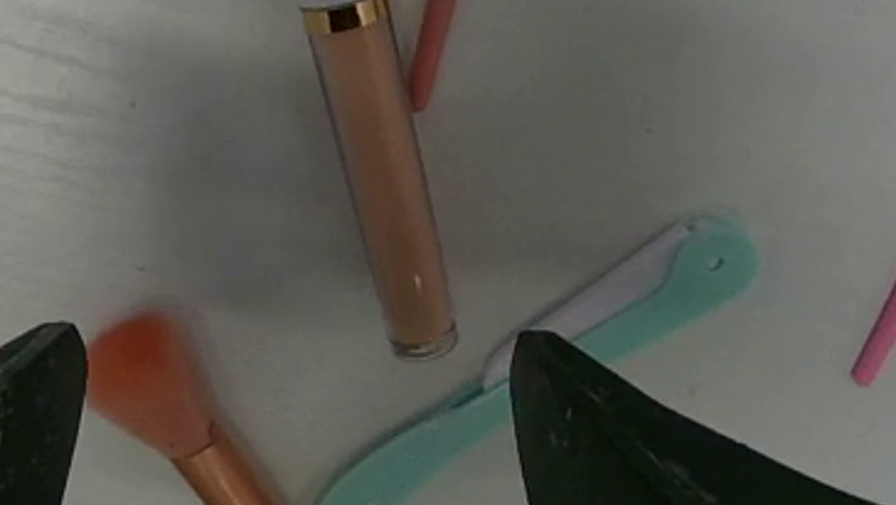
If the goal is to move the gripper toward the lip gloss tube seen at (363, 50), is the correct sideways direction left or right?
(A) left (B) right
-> B
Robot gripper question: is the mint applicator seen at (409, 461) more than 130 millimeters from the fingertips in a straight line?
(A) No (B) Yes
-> A
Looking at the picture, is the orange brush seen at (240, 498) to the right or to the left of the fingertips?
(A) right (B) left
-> B
